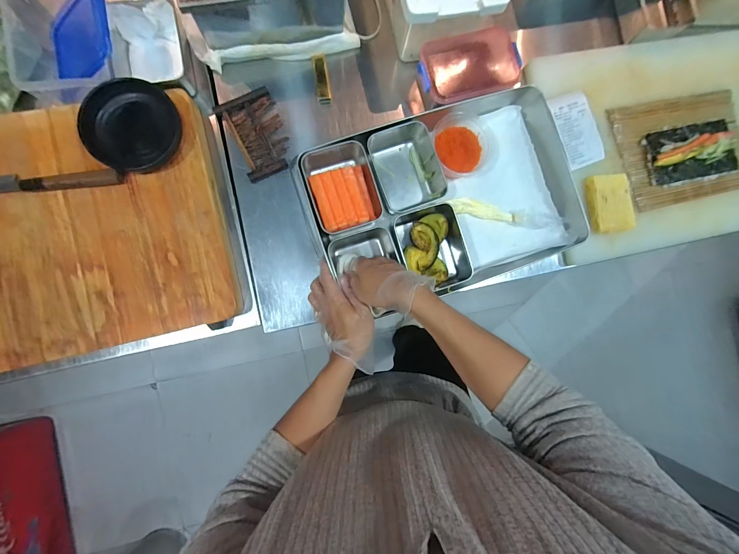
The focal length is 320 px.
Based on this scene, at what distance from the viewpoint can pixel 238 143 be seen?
1.778ft

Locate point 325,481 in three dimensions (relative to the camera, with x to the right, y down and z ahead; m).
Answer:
(-0.041, 0.191, 0.296)

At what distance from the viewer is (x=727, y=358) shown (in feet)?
5.04

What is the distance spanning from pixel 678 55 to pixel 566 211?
40.6 centimetres

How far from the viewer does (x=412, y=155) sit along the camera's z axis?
566 mm

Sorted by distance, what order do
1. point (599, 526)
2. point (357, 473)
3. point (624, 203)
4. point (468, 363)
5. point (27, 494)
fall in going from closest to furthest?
point (599, 526) < point (357, 473) < point (468, 363) < point (624, 203) < point (27, 494)

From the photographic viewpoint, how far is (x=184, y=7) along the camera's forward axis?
41.8 centimetres

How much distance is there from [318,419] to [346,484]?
0.14 metres

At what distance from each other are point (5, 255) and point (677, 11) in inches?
48.03

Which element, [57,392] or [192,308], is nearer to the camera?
[192,308]

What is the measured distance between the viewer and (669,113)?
0.61 metres

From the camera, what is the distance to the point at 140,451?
1.27m

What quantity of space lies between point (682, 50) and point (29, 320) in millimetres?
1234

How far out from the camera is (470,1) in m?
0.48

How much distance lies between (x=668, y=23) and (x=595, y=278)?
112.6cm

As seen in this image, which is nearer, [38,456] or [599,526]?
[599,526]

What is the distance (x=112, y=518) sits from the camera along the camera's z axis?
1.25m

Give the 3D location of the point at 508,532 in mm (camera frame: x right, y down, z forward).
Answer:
(92, 170, 211)

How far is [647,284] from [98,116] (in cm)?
203.4

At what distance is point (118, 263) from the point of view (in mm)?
489

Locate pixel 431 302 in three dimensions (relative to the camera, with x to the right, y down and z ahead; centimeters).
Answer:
(8.0, 3.3, 41.0)

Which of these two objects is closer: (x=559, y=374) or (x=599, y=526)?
(x=599, y=526)

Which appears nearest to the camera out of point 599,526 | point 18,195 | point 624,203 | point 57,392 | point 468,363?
point 599,526
